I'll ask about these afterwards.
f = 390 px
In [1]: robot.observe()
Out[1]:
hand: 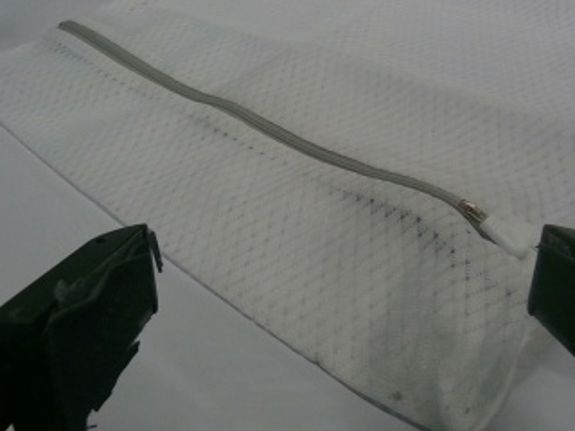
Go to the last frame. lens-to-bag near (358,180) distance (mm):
197
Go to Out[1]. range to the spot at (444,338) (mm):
146
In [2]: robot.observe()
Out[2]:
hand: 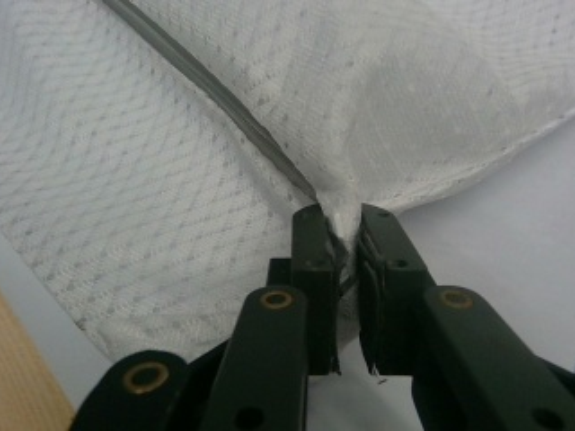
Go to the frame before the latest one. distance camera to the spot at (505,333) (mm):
140
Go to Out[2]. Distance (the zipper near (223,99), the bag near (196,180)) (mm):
32
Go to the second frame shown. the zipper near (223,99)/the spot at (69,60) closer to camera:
zipper near (223,99)
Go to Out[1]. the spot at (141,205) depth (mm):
203
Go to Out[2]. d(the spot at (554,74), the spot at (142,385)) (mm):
164
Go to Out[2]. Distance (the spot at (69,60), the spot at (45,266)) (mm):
94
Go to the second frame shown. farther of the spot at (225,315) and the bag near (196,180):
bag near (196,180)
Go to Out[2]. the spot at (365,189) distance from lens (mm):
119
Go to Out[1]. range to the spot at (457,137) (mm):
207
